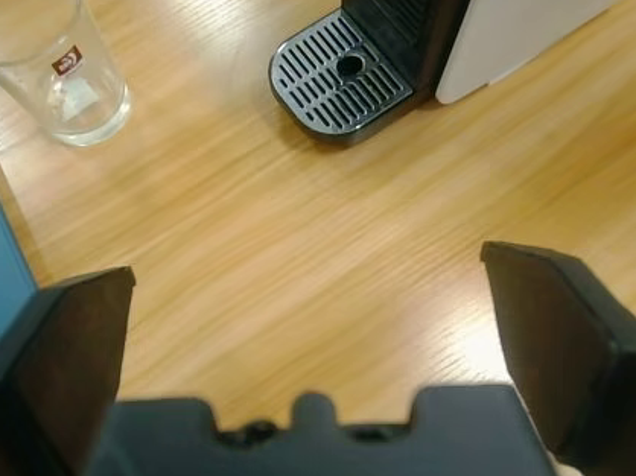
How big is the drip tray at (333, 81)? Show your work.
Real span ≈ 8.5 cm
Edges: (295, 37), (375, 128)
Span in the image = √((375 - 295)² + (128 - 37)²) = 121 px
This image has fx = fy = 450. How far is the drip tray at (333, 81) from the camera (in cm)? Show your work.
Distance from the camera = focal length × real span / span in the image = 450 × 8.5 / 121 = 31.6 cm
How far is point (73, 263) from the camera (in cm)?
30.3
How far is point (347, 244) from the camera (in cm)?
30.4
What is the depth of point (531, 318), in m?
0.096
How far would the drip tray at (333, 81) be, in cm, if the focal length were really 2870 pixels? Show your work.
Distance from the camera = focal length × real span / span in the image = 2870 × 8.5 / 121 = 201.6 cm
